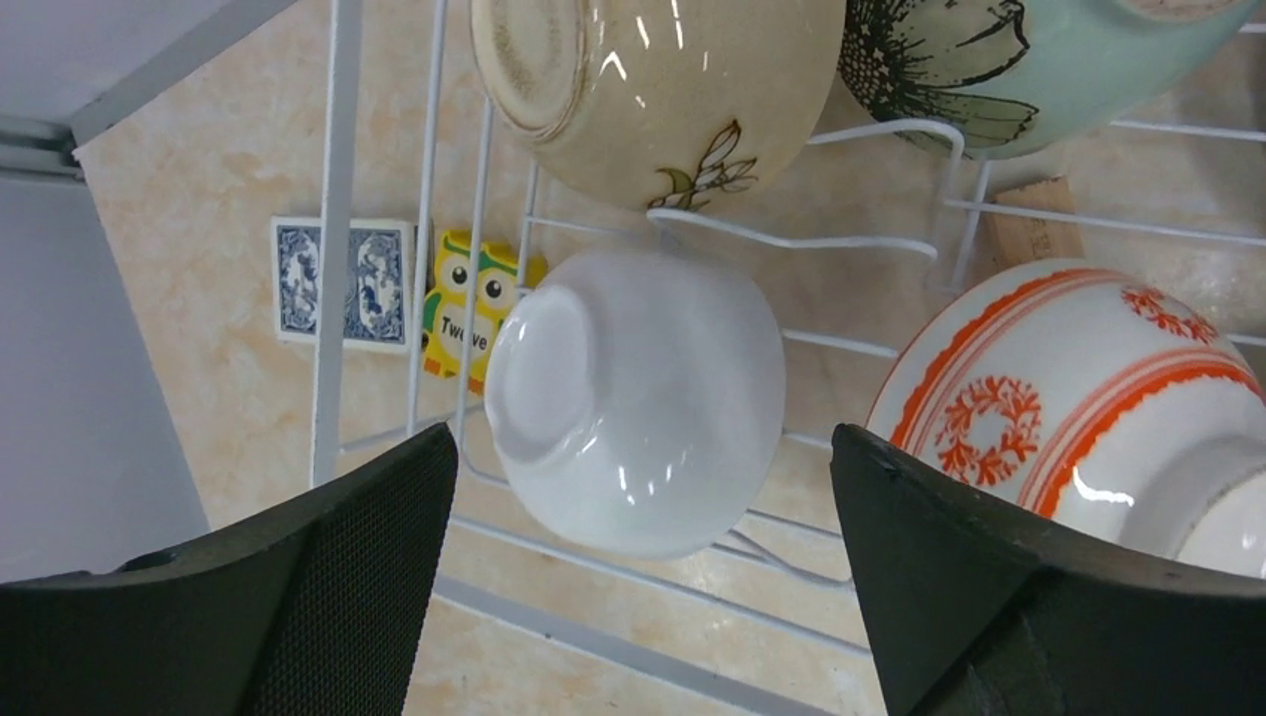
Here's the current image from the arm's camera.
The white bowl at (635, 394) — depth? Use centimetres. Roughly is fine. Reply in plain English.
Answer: 18 centimeters or so.
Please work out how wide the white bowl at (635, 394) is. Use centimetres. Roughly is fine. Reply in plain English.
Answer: 9 centimeters
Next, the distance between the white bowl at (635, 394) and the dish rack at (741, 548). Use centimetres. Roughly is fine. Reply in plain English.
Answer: They're about 14 centimeters apart.
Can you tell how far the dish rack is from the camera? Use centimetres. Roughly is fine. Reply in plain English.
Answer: The dish rack sits about 29 centimeters away.
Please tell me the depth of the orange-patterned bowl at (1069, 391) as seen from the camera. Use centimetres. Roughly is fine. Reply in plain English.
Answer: Roughly 14 centimeters.
